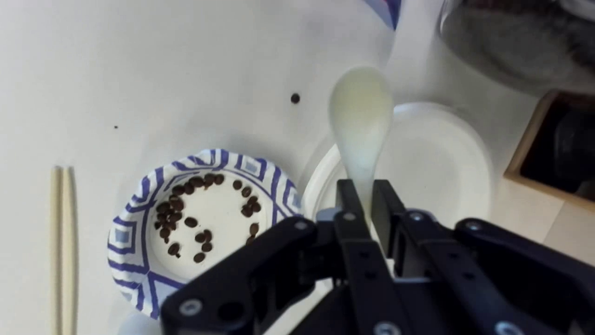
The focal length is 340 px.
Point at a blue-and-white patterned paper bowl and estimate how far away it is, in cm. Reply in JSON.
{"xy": [149, 272], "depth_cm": 26.5}
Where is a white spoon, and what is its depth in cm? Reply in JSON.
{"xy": [360, 107], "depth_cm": 17.4}
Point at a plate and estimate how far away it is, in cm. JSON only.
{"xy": [434, 164], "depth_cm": 35.9}
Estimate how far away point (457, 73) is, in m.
0.34
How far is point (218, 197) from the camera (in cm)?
28.8
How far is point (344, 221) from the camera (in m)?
0.12
